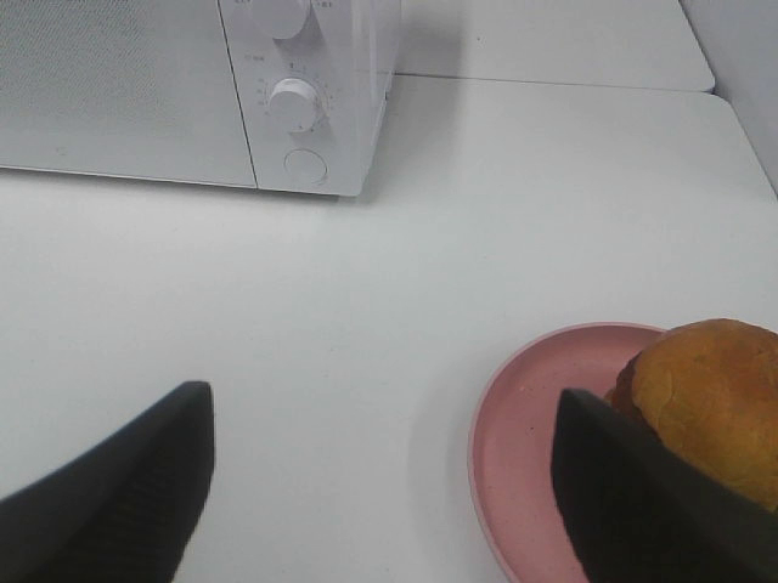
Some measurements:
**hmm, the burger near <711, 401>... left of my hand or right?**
right

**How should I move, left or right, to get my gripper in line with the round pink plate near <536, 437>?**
right

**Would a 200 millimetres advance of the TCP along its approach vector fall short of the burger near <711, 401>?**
no

